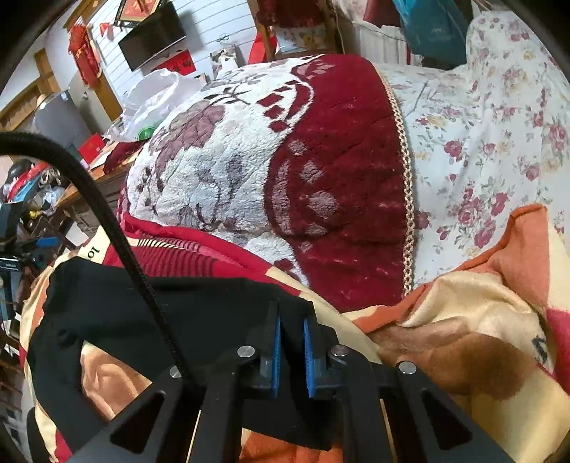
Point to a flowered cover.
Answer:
(481,142)

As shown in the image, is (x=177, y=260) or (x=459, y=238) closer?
(x=459, y=238)

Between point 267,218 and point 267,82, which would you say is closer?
point 267,218

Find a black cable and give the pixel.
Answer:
[107,221]

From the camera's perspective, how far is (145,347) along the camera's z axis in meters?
0.163

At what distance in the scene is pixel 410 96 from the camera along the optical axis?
0.204 metres

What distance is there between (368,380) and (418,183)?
0.191m

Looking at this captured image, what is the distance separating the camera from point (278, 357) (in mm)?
78

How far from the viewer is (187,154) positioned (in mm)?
245

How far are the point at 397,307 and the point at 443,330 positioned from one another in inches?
1.78

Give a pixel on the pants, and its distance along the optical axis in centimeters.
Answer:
(178, 313), 17.0 centimeters

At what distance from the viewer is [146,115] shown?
455 millimetres

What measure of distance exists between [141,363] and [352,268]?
0.228m

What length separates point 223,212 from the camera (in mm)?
245

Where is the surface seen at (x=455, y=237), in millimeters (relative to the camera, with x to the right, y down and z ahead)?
(169, -15, 172)

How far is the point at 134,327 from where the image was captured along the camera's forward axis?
0.170m

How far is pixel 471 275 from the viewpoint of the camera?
116mm

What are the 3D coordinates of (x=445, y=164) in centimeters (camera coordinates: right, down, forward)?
(16.2, -9.0, 16.8)

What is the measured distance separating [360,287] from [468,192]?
0.154m

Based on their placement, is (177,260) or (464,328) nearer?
(464,328)
